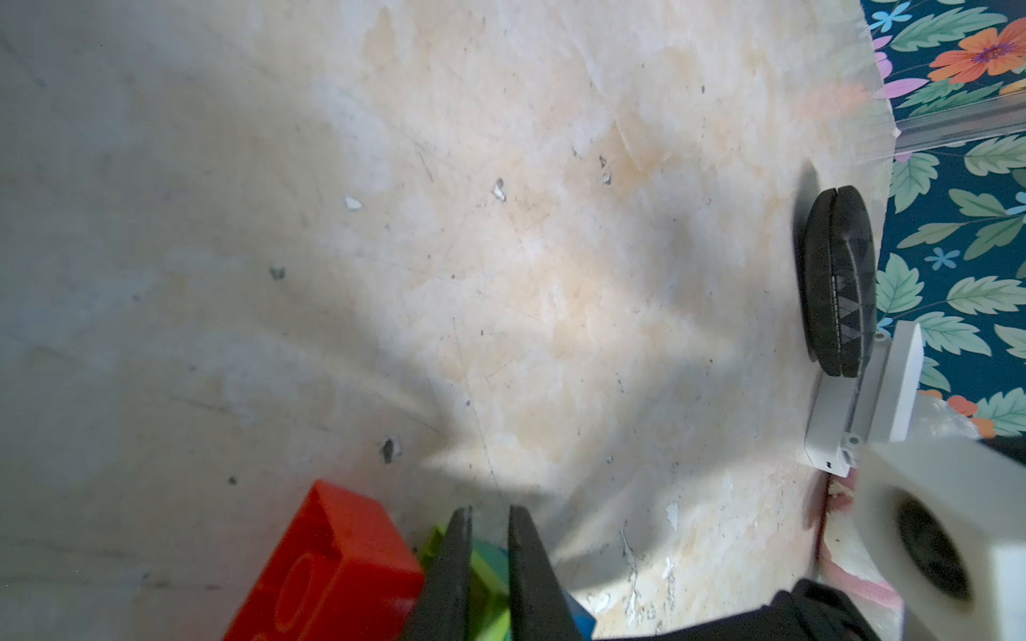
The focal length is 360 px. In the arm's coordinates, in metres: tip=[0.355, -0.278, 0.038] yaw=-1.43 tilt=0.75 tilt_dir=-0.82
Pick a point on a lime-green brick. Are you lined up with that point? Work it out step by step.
Lime-green brick: pixel (488, 605)
Spot straight below the gripper: (454, 489)
Offset right in the picture ≈ -0.020 m, ignoring height (the point only appears right of the landing spot because of the viewpoint)
Offset up in the picture ≈ 0.006 m, ignoring height (the point only appears below the landing spot because of the viewpoint)
Picture right, in the arm's axes = (cos(yaw), sin(yaw)) = (cos(-1.43), sin(-1.43)) = (0.140, -0.990)
Picture up, in the arm's axes = (-sin(yaw), cos(yaw)) = (0.990, 0.140)
Move = offset right × picture right + offset up × picture up = -0.020 × (0.140, -0.990) + 0.006 × (0.990, 0.140) = (0.003, 0.021) m
Target = tip + move = (0.355, -0.278) + (0.003, 0.021) = (0.358, -0.257) m
Length of the move = √(0.003² + 0.021²) = 0.021 m
Lined up (within 0.02 m)? 0.021 ≥ 0.02, so no
